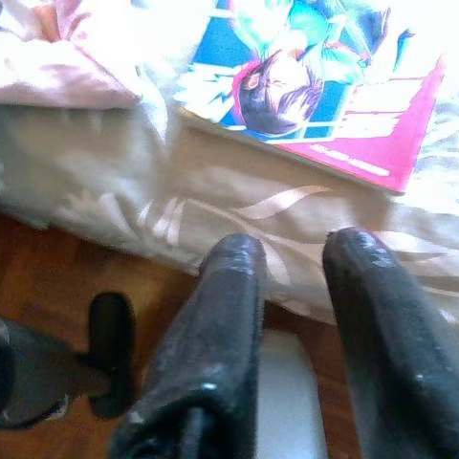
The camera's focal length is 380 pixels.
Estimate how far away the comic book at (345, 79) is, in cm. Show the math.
Real span ≈ 16.3 cm
Endpoints: (203, 37), (433, 105)
Span in the image = √((433 − 203)² + (105 − 37)²) = 240 px
Distance from the camera = focal length × real span ÷ span in the image = 380 × 16.3 ÷ 240 = 25.8 cm
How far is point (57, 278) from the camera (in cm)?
68.0
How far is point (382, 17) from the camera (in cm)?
26.4
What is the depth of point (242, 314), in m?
0.062
